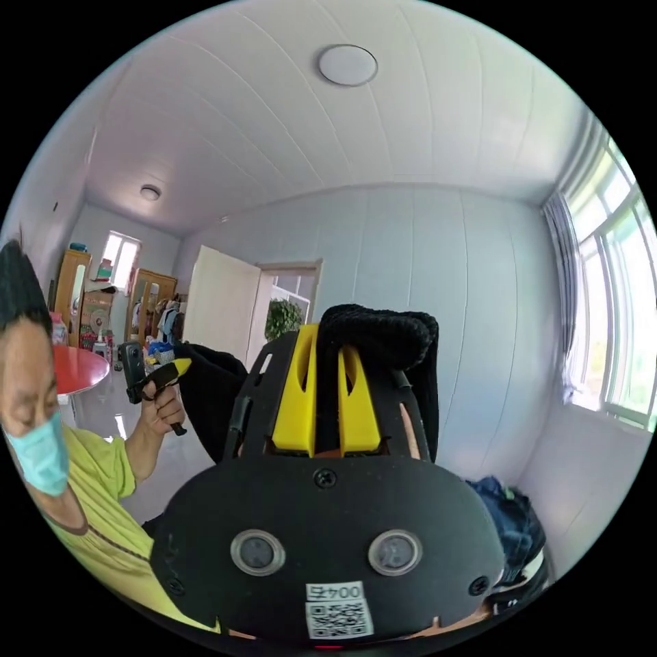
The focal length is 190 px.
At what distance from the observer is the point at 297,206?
2.581 meters

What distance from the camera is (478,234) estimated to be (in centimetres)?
152.8

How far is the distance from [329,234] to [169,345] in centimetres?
289.2

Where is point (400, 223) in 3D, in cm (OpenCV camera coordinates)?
(81.0, -126.7, 191.0)

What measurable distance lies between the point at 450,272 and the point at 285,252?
213.9 cm

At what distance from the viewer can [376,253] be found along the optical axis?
6.562ft

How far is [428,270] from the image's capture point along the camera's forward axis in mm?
1748

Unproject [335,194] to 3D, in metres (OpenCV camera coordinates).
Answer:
(0.069, -1.996, 2.323)

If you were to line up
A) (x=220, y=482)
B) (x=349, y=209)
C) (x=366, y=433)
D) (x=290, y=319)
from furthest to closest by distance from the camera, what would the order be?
(x=290, y=319) > (x=349, y=209) > (x=366, y=433) > (x=220, y=482)

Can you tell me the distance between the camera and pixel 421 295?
176.3 centimetres

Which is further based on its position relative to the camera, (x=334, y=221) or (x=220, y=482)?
(x=334, y=221)

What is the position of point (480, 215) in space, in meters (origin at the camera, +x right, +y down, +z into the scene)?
(1.706, -1.343, 1.519)

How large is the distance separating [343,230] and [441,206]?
1.240 meters

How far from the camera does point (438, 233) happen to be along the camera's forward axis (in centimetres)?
172.5

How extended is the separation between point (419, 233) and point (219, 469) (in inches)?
91.99

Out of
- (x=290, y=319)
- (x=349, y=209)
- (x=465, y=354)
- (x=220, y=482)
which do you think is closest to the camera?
(x=220, y=482)

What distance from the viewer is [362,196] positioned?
2144 millimetres

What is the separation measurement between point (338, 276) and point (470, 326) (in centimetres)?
151.0

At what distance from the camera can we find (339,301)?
83.69 inches

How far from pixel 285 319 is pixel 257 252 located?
1.239 metres

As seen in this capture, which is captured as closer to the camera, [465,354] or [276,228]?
[465,354]

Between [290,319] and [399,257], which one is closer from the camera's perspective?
[399,257]

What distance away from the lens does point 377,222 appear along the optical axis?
202.8 cm
